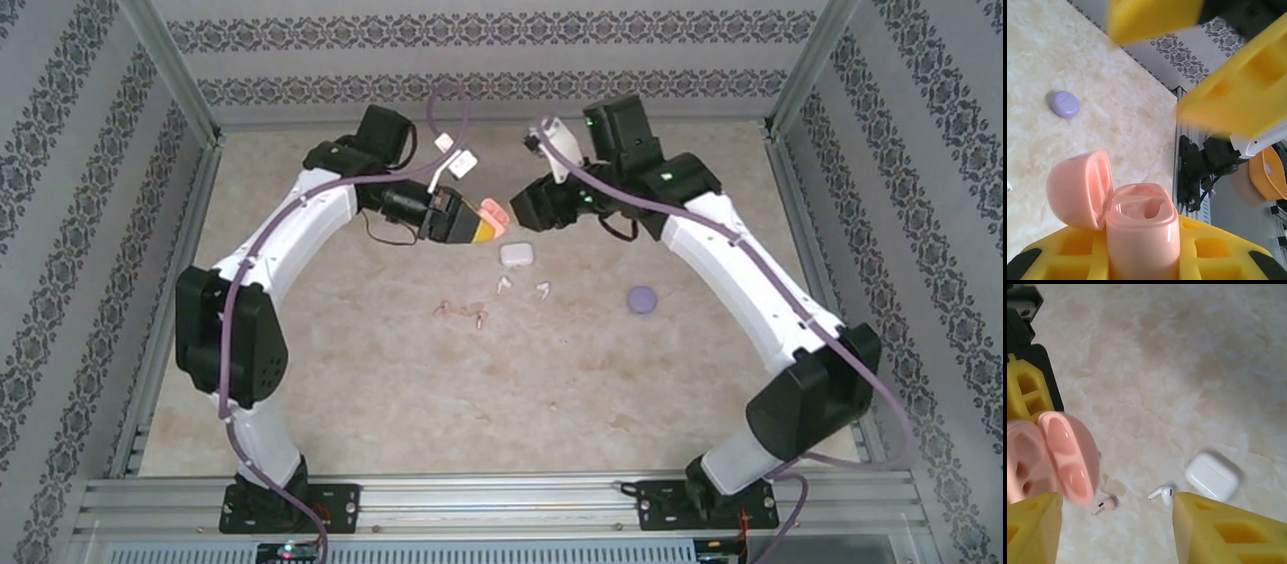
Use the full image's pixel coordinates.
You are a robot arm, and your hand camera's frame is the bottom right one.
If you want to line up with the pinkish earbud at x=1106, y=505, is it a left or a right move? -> I'm going with left.
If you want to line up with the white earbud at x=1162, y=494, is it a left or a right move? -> I'm going with right.
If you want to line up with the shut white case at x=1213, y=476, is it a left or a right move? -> I'm going with right.
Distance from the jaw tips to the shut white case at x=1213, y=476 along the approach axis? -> Roughly 185 millimeters ahead of the tips.
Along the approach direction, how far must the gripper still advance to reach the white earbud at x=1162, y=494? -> Around 185 millimeters forward.
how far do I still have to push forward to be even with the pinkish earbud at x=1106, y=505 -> 188 millimeters.
